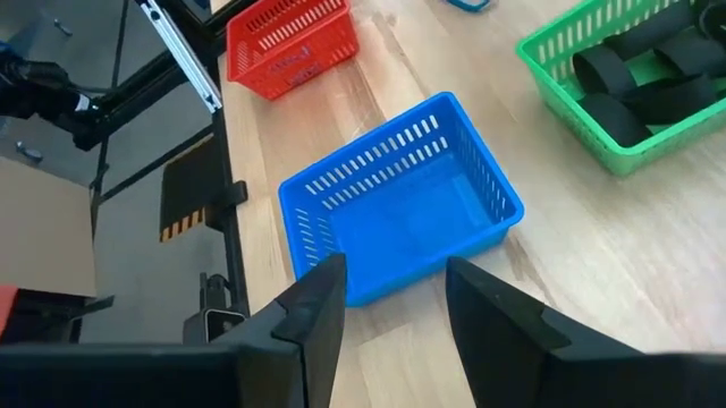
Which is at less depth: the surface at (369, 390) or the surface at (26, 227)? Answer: the surface at (369, 390)
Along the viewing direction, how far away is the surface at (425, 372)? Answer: 24.8 cm
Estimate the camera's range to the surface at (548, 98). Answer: 26.7 cm
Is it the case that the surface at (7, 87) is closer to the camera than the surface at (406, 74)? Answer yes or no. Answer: no
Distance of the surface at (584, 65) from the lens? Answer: 26.1 cm
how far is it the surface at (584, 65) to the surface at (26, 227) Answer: 230.5 cm
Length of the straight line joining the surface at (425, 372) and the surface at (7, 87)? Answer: 64.1 cm
